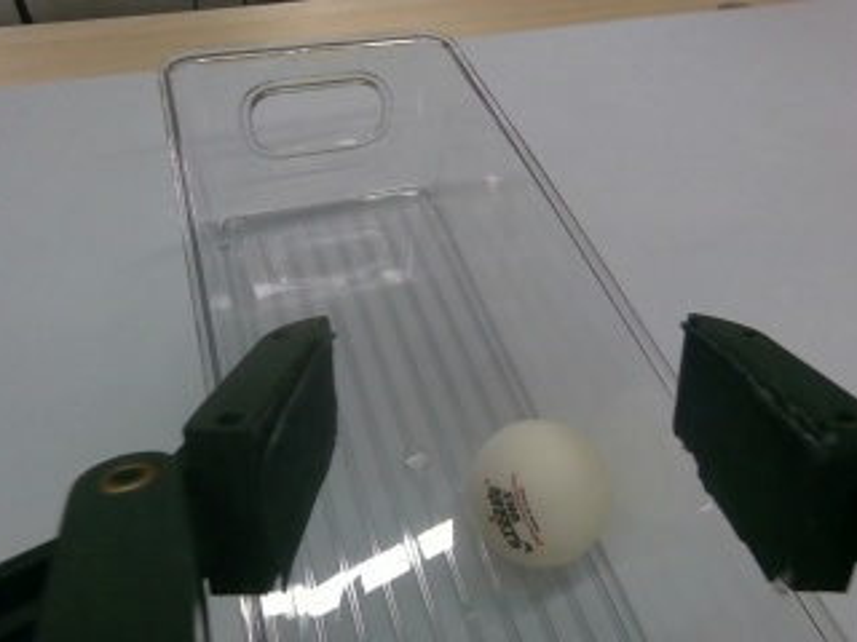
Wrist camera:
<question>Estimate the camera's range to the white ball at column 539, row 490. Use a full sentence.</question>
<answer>Seen from the camera, the white ball at column 539, row 490 lies at a depth of 15.2 cm.</answer>
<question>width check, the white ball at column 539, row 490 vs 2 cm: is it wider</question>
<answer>Yes.</answer>
